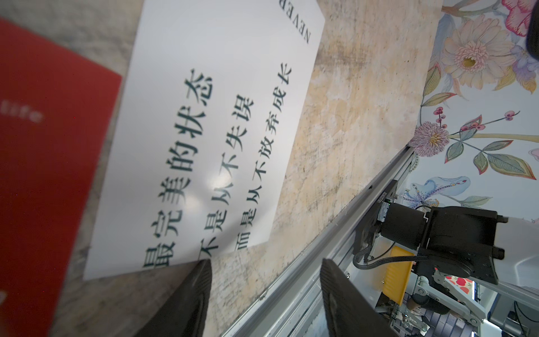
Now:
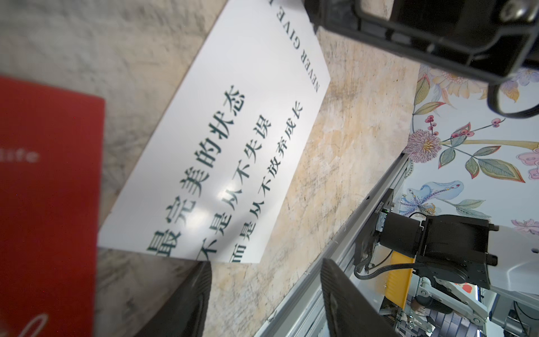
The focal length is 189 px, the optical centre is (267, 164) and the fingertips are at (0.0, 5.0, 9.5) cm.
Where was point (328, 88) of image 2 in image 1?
[333, 45]
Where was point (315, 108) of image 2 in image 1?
[308, 64]
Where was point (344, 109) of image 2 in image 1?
[351, 77]
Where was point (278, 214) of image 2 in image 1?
[280, 191]
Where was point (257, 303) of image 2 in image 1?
[246, 278]
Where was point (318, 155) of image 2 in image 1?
[321, 123]
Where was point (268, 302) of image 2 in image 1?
[259, 279]
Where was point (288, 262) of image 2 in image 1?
[283, 237]
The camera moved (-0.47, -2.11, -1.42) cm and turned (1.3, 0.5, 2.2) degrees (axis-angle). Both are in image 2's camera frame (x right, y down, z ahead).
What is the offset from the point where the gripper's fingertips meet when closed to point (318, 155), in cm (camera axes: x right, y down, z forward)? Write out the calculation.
Same point in image 1: (321, 123)
Lens distortion: small
Corrected for the turn = (321, 123) rotated by (-1.3, -0.5, -2.2) degrees = (317, 126)
Parallax in y = 126 - 155 = -29 px
Pixels from centre = 126 - 164 = -38 px
Depth = (focal length * move down - pixels from centre * move ahead) / parallax = (189 * (-2.11) - (-38) * (-1.42)) / (-29) = (-398.79 - 53.96) / (-29) = -452.75 / (-29) = 15.6 cm
Right of the camera = (x - centre x) * depth / focal length = (318 - 267) * 15.6 / 189 = 4.2 cm
Down from the camera = (y - centre y) * depth / focal length = (155 - 164) * 15.6 / 189 = -0.7 cm
Offset = (right, down, depth) - fingertips = (4.2, -0.7, 15.6) - (0.0, 5.0, 9.5) = (4.2, -5.7, 6.1) cm
Between the fingers? no
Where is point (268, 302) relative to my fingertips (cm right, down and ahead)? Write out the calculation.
Same point in image 1: (259, 279)
Lens distortion: small, but non-square pixels can throw off triangulation
Depth by eye ~ 14.7 cm
Right of the camera ~ 0.1 cm
Down from the camera ~ 10.1 cm
Offset = (right, down, depth) - fingertips = (0.1, 10.1, 14.7) - (0.0, 5.0, 9.5) = (0.1, 5.1, 5.2) cm
Between the fingers? no
